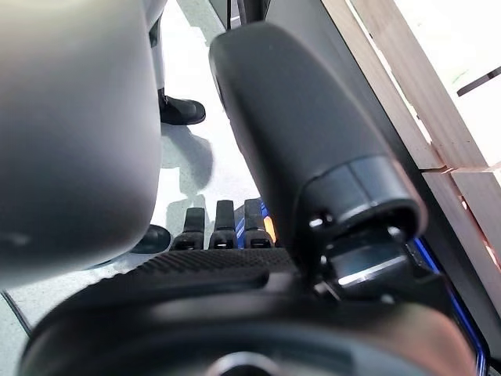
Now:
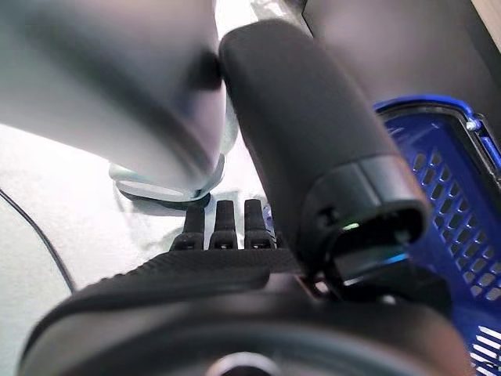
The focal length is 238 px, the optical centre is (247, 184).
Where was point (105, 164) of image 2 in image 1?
hidden
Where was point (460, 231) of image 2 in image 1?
hidden
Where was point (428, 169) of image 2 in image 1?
hidden
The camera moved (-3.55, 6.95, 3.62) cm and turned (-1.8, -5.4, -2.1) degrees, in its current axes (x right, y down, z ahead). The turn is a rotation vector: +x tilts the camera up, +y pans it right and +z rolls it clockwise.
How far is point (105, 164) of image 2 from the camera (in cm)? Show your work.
In image 1: hidden, so can't triangulate
Estimated depth ~ 48.6 cm
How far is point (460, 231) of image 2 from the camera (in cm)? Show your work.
In image 1: hidden, so can't triangulate
Estimated depth ~ 32.9 cm
